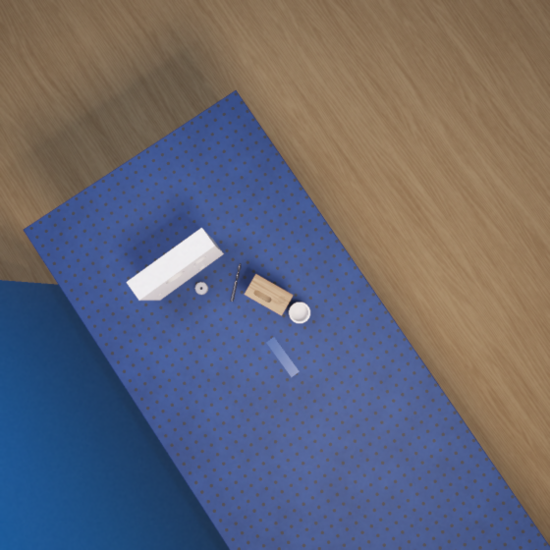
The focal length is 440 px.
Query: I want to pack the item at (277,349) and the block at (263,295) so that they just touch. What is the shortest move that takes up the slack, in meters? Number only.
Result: 0.045
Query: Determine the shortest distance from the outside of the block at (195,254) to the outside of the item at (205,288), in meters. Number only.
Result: 0.019
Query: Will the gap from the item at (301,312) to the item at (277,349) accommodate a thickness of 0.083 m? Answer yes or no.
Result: no
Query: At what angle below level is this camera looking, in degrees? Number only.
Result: 87
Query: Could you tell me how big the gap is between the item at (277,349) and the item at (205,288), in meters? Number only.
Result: 0.151
